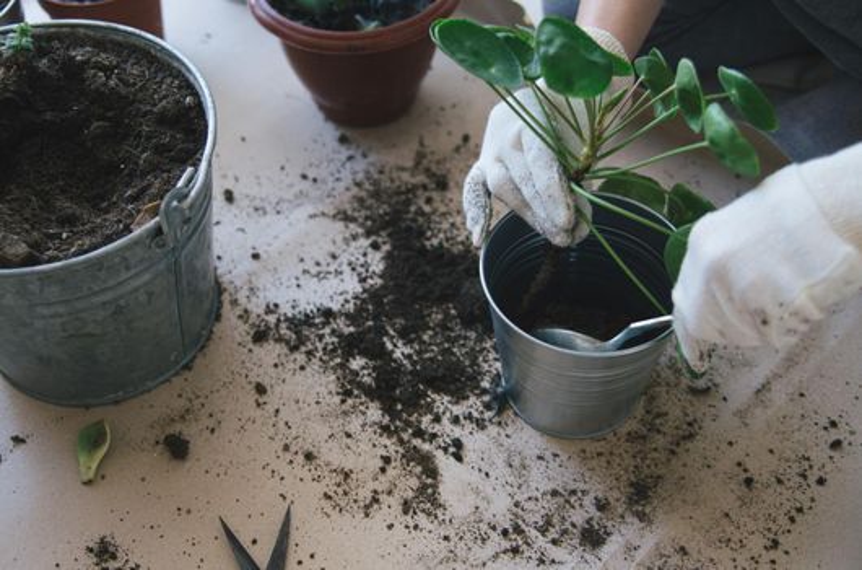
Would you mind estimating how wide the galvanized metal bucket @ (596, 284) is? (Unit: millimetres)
126

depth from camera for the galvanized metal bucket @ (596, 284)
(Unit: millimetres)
954

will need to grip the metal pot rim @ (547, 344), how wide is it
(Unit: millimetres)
127

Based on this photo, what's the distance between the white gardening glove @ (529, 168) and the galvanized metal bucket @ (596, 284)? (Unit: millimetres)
154

